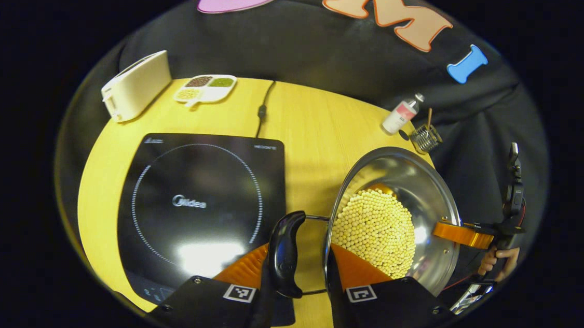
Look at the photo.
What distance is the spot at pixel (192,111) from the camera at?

~33 cm

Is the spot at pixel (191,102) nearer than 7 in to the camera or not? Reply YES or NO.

NO

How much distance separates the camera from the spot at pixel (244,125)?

~34 cm

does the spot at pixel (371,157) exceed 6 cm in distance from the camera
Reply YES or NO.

YES

